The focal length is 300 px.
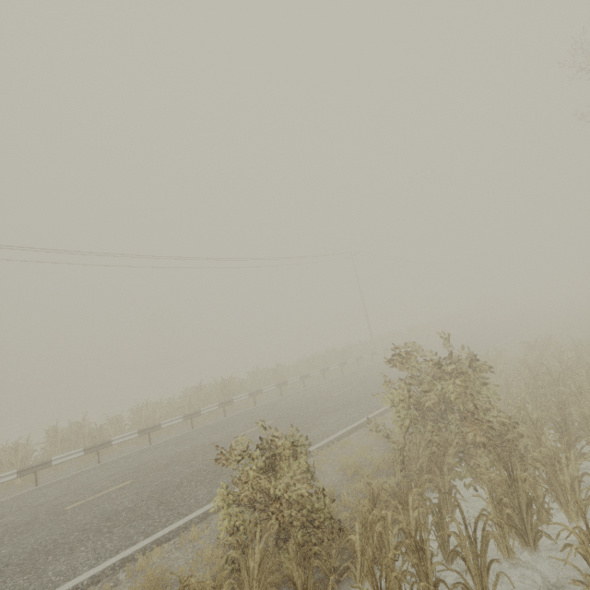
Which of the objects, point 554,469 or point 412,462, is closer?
point 554,469

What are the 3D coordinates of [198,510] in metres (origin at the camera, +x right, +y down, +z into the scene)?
(-2.53, 5.65, 7.74)

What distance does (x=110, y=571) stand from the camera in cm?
621

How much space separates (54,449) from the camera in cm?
1382

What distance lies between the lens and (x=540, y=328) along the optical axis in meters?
29.0

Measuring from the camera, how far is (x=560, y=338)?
858 inches

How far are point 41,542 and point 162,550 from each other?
336 centimetres

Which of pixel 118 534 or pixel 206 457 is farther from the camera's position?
pixel 206 457

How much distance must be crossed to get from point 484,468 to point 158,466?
1029 cm

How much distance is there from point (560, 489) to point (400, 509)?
3425mm

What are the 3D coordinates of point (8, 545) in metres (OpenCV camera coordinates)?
(-7.18, 6.28, 7.40)

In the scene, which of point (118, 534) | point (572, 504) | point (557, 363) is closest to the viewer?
point (572, 504)

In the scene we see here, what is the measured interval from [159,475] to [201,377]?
3299cm

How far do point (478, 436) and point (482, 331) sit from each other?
99.9 feet

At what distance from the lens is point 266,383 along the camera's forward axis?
22.8 m

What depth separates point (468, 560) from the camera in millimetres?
4266

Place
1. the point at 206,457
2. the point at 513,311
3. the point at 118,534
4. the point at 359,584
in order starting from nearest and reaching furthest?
the point at 359,584
the point at 118,534
the point at 206,457
the point at 513,311

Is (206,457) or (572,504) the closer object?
(572,504)

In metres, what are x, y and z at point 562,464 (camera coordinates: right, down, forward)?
(5.46, 3.45, 6.01)
